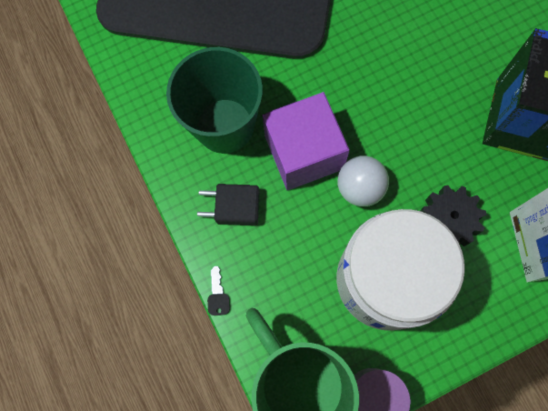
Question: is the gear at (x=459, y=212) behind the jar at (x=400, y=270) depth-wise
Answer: Yes.

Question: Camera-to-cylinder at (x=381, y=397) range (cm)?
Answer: ~43.4 cm.

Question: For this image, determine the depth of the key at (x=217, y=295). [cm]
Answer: ~49.5 cm.

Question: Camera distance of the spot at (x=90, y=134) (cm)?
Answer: ~118.9 cm.

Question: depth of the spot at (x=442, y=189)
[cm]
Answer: ~50.2 cm.

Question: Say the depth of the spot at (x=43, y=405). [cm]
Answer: ~106.7 cm.

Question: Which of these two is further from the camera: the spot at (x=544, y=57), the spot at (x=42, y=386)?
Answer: The spot at (x=42, y=386).

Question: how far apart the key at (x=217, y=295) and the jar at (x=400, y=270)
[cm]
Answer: ~16.6 cm.

